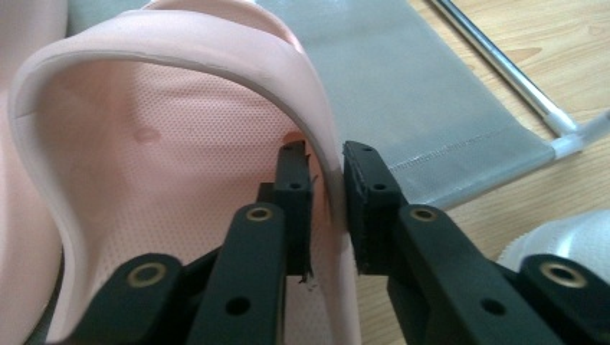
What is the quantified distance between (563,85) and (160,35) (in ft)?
0.884

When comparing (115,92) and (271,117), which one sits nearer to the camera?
(115,92)

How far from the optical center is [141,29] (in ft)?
0.269

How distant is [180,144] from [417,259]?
0.124 m

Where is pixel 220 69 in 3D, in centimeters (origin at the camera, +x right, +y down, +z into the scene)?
(-2.2, -2.6, 8.0)

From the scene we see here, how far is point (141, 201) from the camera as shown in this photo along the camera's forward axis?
135mm

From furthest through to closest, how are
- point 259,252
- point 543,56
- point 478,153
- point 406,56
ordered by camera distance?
point 543,56, point 406,56, point 478,153, point 259,252

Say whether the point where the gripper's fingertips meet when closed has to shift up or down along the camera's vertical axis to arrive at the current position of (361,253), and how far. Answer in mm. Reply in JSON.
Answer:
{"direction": "down", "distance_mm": 20}

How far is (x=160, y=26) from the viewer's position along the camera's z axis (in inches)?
3.30

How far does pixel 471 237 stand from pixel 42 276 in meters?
0.180

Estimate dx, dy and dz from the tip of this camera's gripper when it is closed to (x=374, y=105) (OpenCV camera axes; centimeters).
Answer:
(3.2, -4.2, 7.7)

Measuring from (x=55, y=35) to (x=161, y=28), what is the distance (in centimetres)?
13.2

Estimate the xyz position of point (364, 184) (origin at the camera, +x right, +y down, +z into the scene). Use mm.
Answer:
(16, 3, 84)

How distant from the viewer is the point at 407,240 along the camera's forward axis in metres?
0.069

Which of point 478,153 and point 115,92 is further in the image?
point 478,153

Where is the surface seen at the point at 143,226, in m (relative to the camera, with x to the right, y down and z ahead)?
(-0.067, 0.022, 0.128)

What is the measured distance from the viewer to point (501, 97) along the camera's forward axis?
0.209 m

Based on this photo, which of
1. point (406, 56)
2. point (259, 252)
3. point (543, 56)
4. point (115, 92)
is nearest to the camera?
point (259, 252)

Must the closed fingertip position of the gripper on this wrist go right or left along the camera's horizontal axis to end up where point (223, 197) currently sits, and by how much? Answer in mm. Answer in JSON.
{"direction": "left", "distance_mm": 46}

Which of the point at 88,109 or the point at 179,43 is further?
the point at 88,109

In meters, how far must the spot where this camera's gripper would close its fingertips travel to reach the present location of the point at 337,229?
0.020

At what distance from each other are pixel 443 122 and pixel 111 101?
0.175m

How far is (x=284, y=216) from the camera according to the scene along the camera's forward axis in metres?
0.076

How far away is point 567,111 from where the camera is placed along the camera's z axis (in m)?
0.212

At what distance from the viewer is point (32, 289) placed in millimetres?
102

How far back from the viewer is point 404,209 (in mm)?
78

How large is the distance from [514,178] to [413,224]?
143mm
